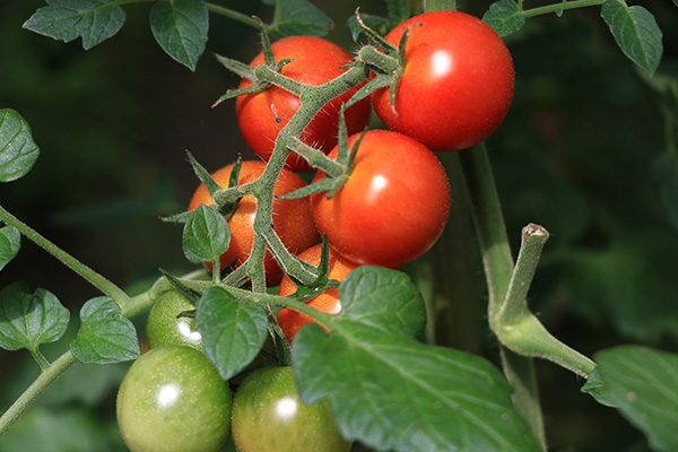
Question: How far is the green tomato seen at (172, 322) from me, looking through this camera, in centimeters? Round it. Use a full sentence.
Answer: The z-distance from the camera to the green tomato seen at (172, 322) is 27 cm.

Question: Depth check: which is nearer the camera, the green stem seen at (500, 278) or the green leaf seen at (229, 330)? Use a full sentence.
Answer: Of the green stem seen at (500, 278) and the green leaf seen at (229, 330), the one in front from the camera's view is the green leaf.

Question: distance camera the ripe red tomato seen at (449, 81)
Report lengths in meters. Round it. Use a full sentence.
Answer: Relative to the camera, the ripe red tomato seen at (449, 81) sits at a depth of 0.26 m.

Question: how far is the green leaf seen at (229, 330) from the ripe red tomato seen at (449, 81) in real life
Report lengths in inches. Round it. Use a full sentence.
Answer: The actual distance between the ripe red tomato seen at (449, 81) and the green leaf seen at (229, 330) is close to 3 in.

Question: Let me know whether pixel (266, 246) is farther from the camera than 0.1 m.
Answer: yes

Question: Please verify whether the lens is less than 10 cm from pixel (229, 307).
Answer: no

